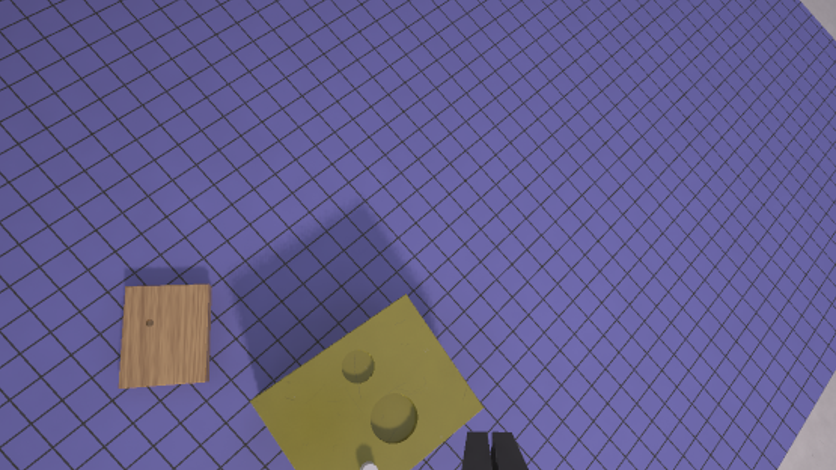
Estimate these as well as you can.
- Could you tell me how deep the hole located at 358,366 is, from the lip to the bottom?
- 0.4 cm.
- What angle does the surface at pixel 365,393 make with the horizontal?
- 0 degrees.
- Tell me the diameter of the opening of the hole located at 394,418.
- 2.8 cm.
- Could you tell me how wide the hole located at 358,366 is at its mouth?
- 1.9 cm.
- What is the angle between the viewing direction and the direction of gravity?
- 20 degrees.
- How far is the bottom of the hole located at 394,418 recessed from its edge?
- 0.7 cm.
